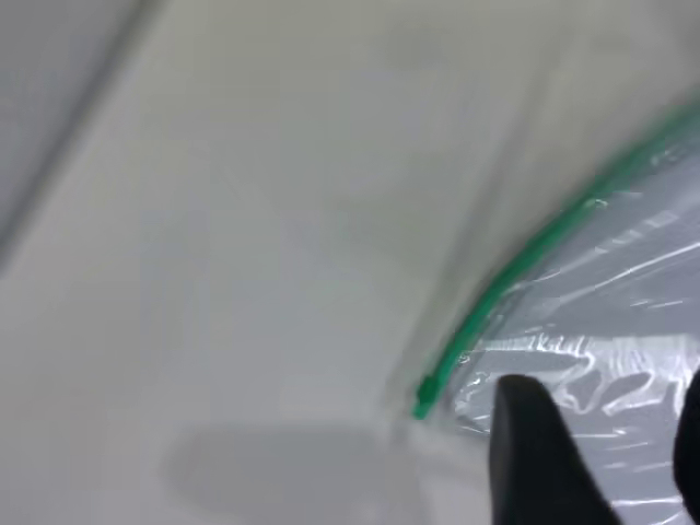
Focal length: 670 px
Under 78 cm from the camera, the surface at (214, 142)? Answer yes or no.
yes
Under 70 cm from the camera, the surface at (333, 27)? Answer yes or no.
yes
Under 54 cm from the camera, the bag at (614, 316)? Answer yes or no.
yes
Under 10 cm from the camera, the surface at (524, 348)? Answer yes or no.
no
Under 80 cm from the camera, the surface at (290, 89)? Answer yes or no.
yes
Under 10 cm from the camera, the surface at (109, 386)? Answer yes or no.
no
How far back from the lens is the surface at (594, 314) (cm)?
33.3 cm
